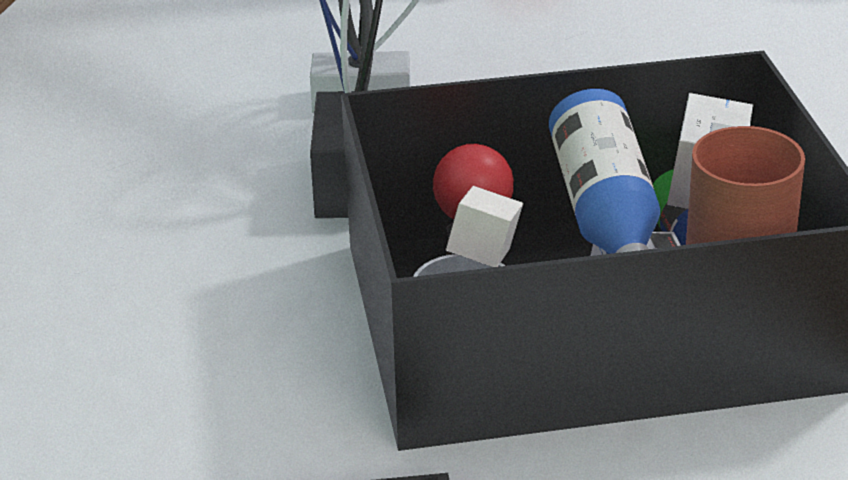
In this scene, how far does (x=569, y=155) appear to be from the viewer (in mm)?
1444

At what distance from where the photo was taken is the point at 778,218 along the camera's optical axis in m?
1.361

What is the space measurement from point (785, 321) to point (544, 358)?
201 millimetres

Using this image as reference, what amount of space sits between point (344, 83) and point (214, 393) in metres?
0.359

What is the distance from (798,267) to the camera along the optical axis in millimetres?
1344

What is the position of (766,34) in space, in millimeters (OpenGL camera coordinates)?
(400, 240, -1968)

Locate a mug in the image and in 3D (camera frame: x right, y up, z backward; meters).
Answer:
(743, 202), at (0.256, 0.030, -1.347)

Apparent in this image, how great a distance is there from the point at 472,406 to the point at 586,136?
0.255m

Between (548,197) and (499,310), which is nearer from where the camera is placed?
(499,310)

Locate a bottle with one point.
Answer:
(604, 171)

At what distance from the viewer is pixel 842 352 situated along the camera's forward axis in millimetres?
1403

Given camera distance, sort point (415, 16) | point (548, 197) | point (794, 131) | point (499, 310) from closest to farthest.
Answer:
point (499, 310) < point (794, 131) < point (548, 197) < point (415, 16)

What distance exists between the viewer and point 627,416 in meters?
1.402

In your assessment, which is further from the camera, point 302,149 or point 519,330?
point 302,149

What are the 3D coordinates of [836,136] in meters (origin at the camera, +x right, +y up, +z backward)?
(0.435, 0.109, -1.776)

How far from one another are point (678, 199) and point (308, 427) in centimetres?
39.8

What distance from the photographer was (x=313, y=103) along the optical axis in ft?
6.005

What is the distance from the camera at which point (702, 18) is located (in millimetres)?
2006

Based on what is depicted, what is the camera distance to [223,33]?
6.564ft
